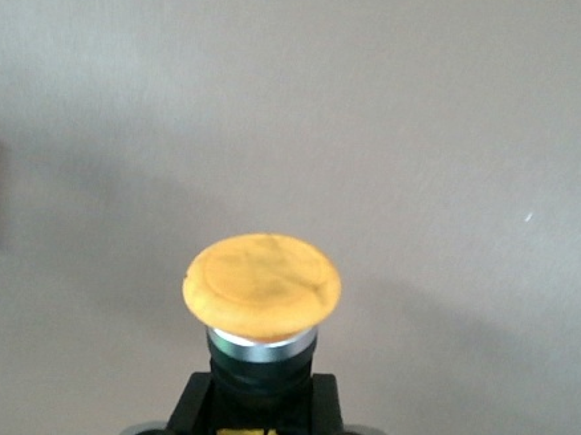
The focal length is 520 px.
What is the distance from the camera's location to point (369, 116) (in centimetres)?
26.9

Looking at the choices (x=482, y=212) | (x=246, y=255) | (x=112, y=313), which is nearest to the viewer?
(x=246, y=255)

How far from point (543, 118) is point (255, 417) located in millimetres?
214

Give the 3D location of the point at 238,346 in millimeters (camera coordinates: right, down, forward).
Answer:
(-12, 30, 120)

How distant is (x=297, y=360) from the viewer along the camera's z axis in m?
0.127

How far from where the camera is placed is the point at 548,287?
0.866 feet

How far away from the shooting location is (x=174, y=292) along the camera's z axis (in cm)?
28.4

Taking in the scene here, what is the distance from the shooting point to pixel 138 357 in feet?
0.944

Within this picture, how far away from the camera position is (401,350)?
10.75 inches

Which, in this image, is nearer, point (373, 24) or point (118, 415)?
point (373, 24)

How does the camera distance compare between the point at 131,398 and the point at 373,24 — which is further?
the point at 131,398

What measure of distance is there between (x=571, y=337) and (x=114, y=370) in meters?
0.249

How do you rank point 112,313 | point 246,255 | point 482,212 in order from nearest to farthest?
1. point 246,255
2. point 482,212
3. point 112,313

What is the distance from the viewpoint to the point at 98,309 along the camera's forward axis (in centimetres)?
28.9

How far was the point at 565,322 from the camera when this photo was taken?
26.4 cm

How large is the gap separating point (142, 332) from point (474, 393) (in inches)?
7.24

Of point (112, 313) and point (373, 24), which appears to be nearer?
point (373, 24)

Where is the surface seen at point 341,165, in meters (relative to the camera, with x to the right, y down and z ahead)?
(0.027, -0.027, 0.272)

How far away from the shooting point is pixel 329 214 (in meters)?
0.274

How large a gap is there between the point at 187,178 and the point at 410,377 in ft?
0.529

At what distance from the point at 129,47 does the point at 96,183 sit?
0.251 feet

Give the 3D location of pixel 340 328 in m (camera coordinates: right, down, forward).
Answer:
(0.027, 0.060, 0.276)

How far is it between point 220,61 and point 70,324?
169mm
